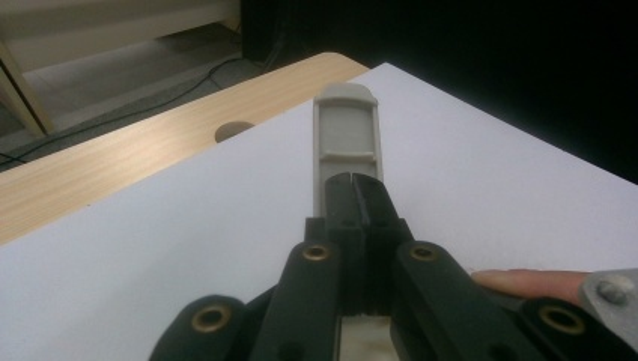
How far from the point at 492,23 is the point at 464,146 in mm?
396

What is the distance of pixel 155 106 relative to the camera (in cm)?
143.2

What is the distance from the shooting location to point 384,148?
0.337 metres

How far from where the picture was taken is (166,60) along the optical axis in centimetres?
168.5

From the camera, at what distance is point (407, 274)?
0.067m

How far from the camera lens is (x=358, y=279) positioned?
8.0 centimetres

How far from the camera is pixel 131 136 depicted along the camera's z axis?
0.337 m

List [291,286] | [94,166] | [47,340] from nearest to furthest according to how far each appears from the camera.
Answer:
[291,286]
[47,340]
[94,166]

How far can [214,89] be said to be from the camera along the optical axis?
1.567 m

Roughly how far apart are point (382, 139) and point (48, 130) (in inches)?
55.94

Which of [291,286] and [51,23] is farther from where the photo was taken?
[51,23]

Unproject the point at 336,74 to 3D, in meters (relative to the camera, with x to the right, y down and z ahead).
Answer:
(0.025, -0.154, 0.472)

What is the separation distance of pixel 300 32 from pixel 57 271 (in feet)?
3.993

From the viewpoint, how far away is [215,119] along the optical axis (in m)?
0.371

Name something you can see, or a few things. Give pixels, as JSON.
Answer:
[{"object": "flat grey-beige handle", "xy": [343, 127]}]

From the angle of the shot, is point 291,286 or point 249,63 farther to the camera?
point 249,63

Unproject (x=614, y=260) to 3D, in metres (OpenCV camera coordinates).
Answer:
(0.245, 0.066, 0.269)

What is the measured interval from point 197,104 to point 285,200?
193mm
